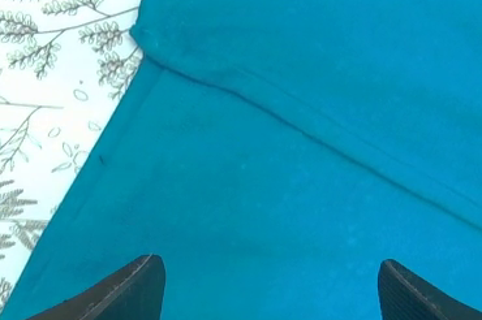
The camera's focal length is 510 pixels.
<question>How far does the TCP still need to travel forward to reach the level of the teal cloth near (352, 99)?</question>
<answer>4.2in ahead.</answer>
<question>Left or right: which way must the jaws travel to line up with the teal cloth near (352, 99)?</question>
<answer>The teal cloth near (352, 99)? right.</answer>
